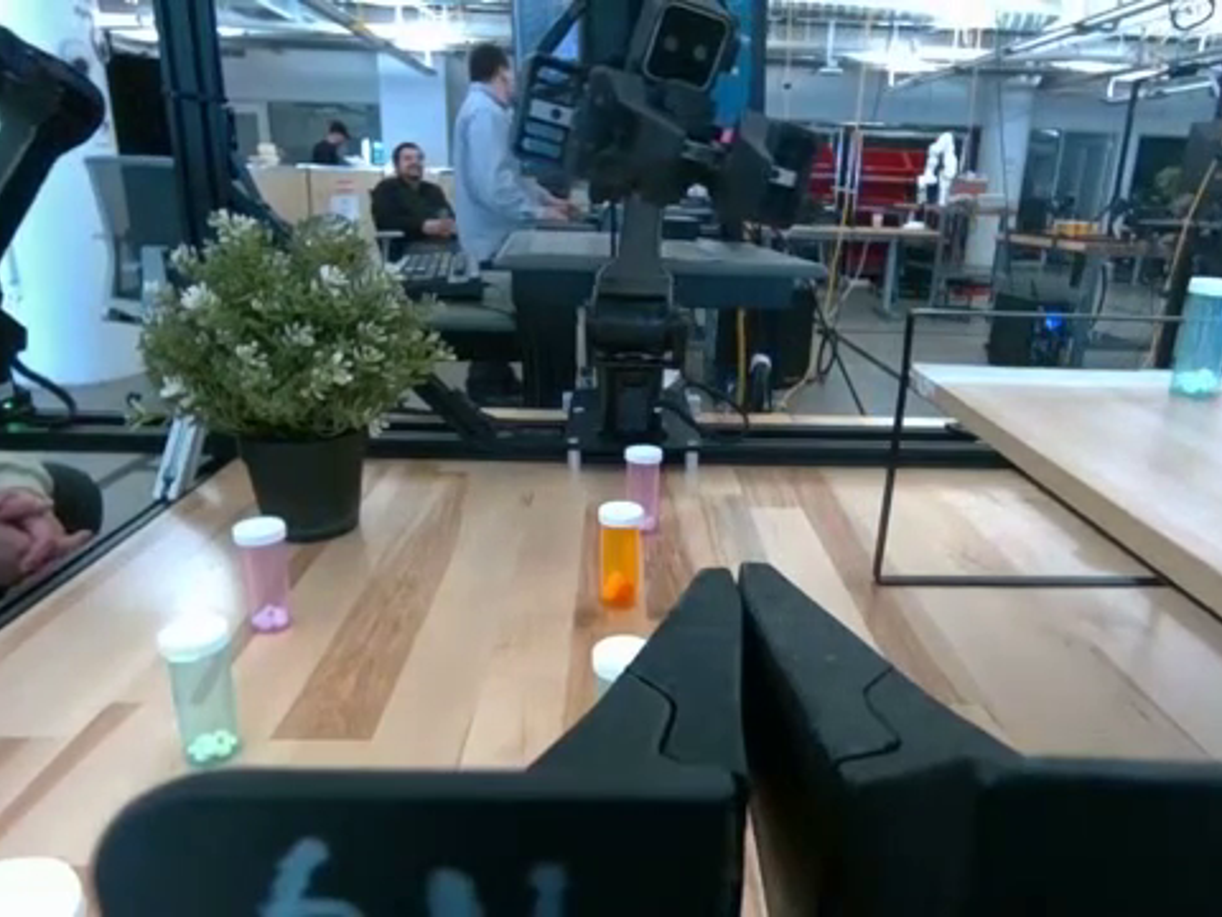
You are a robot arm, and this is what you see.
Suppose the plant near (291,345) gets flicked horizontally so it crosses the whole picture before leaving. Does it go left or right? Right.
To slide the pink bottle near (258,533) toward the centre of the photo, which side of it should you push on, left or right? Left.
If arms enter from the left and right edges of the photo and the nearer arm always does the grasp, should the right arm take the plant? No.
